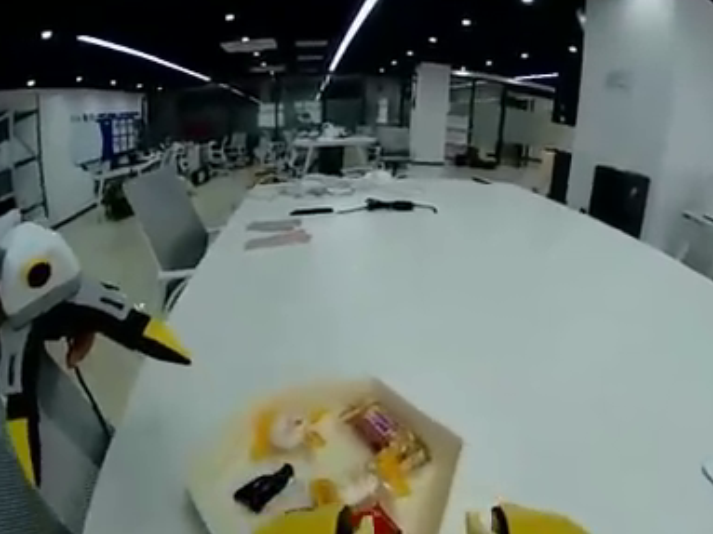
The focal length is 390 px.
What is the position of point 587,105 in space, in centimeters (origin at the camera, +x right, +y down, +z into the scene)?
(182.8, -146.8, 270.1)

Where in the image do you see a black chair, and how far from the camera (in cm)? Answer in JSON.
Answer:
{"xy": [622, 200], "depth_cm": 218.6}

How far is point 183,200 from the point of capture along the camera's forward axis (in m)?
1.591

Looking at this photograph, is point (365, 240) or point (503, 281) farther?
point (365, 240)

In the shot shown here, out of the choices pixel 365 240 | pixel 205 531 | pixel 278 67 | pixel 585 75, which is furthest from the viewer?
pixel 278 67

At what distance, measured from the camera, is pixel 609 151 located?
2503 millimetres

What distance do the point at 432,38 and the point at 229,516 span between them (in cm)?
646.2

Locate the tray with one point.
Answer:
(434,508)

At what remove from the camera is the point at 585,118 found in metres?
2.746

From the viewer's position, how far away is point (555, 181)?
3.297m

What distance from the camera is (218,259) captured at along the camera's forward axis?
2.589ft

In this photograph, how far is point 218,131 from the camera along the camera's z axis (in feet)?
21.444

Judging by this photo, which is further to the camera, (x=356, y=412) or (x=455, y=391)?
(x=455, y=391)

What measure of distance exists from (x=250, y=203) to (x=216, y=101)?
20.389 feet

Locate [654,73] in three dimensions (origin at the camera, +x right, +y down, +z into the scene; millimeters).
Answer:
(1967, -1526, 1952)

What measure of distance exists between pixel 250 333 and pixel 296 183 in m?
1.071

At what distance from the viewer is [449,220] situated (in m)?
1.038

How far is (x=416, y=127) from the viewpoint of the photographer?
6139mm

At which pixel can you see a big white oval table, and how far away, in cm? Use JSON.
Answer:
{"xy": [622, 350], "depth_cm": 43.3}

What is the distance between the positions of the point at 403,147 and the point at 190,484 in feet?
20.602
